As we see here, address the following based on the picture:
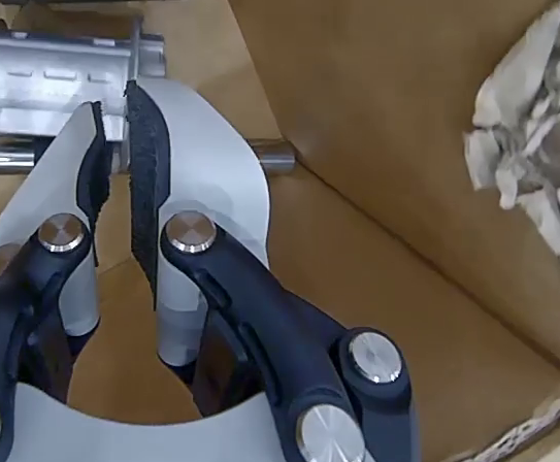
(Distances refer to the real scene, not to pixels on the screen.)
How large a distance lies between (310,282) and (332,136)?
55 millimetres

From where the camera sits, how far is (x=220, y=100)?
22.4cm

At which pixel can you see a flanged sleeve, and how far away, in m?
[50,85], 0.147 m

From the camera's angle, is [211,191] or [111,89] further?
[111,89]

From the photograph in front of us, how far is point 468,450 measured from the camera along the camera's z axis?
149mm

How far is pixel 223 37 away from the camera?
208 mm

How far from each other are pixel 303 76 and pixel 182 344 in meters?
0.12

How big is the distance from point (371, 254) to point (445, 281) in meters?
0.03

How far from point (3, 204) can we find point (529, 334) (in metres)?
0.20

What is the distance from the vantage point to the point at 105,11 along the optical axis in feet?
0.58

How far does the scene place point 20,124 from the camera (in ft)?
0.49

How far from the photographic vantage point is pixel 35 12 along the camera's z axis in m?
0.17

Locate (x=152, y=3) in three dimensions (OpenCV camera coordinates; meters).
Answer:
(-0.053, -0.090, 0.186)

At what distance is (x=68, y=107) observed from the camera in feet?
0.50

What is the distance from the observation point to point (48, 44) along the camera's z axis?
14.4cm

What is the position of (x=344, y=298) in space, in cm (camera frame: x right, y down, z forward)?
(2.0, 2.4, 19.1)
